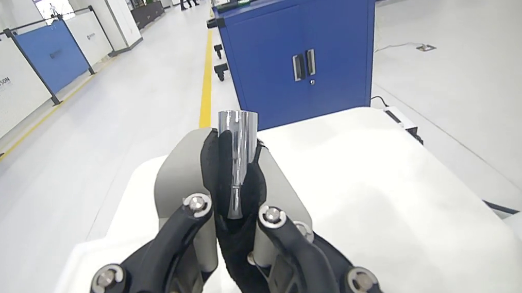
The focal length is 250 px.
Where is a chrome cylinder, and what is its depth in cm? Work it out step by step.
Pixel: (239, 123)
Edge pixels: (238, 110), (238, 219)
Size in the image = 219 − 110 = 109 px
True size ≈ 4.7 cm
Distance = focal length × true size / size in the image = 250 × 4.7 / 109 = 10.8 cm
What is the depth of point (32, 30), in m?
3.40
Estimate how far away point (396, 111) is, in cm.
140.2
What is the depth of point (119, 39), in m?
5.53
